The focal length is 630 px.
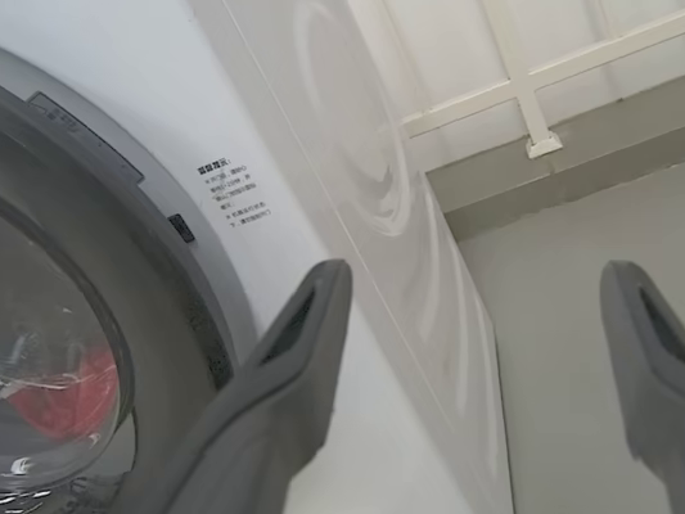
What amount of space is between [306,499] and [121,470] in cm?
14.9

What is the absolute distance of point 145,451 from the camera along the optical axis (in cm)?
50.9

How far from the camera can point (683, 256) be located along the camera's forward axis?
929 millimetres

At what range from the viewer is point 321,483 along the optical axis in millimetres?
550

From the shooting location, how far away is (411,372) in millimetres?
521

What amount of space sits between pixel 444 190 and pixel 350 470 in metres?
0.949

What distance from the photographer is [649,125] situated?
1.219m

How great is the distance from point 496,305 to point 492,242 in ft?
0.772

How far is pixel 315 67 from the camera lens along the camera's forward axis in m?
0.567

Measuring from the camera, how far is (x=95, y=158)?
1.287ft

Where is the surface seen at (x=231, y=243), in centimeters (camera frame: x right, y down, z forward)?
(-7.4, -1.0, 44.9)

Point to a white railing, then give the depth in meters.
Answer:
[540,143], 1.328 meters

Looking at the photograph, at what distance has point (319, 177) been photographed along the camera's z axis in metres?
0.479

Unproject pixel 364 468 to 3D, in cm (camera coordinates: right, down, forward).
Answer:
(1.9, 17.6, 53.6)

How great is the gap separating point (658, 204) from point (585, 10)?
1.671ft

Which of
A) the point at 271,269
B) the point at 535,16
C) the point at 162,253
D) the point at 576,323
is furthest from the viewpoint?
the point at 535,16

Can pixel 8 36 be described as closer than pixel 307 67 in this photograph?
Yes

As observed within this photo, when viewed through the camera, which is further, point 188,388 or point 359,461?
point 359,461
